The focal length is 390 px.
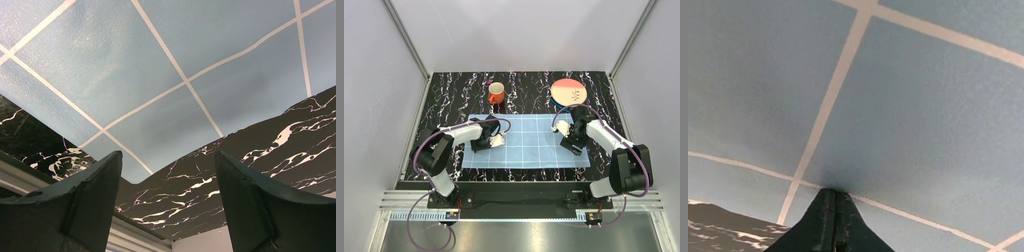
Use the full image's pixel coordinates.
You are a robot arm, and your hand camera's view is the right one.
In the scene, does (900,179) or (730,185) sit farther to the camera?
(730,185)

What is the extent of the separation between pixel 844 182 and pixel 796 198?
0.026 m

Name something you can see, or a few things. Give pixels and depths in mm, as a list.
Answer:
- cloth (969,5): 77 mm

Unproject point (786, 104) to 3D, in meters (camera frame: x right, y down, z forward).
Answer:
(-0.020, -0.006, 0.109)

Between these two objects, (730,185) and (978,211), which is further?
(730,185)

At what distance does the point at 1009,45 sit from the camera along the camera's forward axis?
0.082m

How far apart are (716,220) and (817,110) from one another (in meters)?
0.121

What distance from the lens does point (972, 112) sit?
0.098 metres

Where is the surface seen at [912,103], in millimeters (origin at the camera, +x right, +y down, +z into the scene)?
(14, -6, 100)

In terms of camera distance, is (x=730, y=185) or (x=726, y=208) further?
(x=726, y=208)

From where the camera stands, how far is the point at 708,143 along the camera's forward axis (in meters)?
0.131

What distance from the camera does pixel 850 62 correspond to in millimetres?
93

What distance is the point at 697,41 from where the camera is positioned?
9.6cm

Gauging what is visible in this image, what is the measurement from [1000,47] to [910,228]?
9.2 centimetres

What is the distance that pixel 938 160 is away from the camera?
116 mm

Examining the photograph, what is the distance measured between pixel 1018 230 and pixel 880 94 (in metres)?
0.079

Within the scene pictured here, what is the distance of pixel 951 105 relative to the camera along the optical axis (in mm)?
98

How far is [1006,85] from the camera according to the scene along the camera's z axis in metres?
0.090
